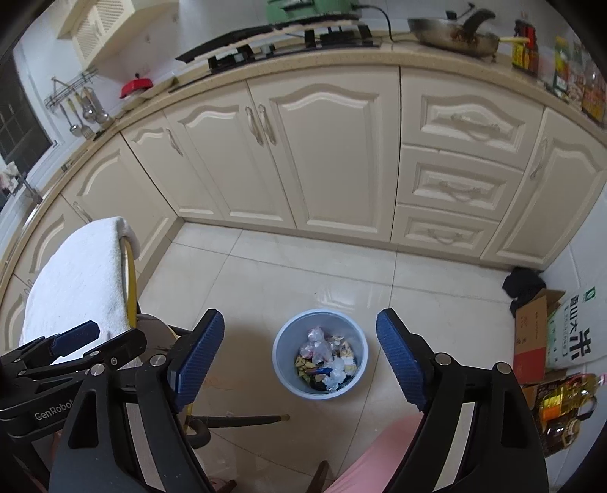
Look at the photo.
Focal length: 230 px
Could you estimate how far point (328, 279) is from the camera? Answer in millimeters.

941 millimeters

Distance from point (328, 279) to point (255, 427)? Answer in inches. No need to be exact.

26 inches

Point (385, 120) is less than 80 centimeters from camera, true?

yes

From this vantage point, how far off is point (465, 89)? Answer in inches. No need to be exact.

13 inches

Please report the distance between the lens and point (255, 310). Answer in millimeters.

924 millimeters

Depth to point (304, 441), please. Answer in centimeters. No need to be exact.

59 centimeters

